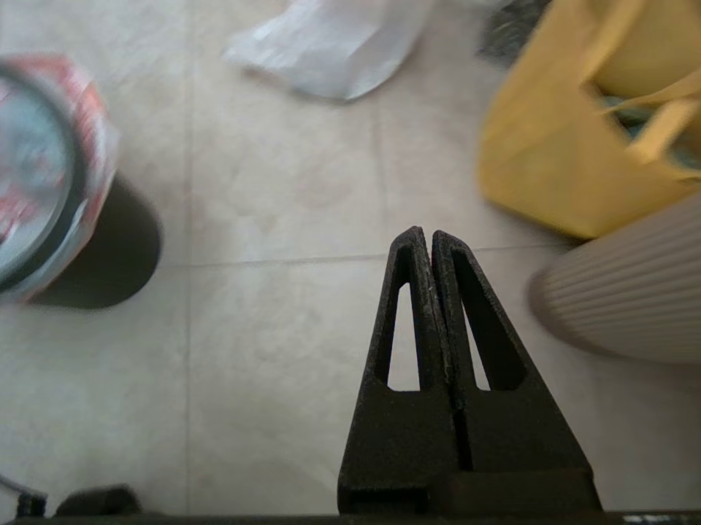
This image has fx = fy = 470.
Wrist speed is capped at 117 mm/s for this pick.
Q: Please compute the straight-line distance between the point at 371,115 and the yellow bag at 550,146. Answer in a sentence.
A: The point at 371,115 and the yellow bag at 550,146 are 12.0 inches apart.
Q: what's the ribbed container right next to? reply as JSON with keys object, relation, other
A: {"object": "ribbed container", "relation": "next to", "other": "yellow bag"}
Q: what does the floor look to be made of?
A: stone or ceramic tile
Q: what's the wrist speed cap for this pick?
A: The wrist speed cap is 117 mm/s.
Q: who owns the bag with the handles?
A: Can't tell from the photo who owns it.
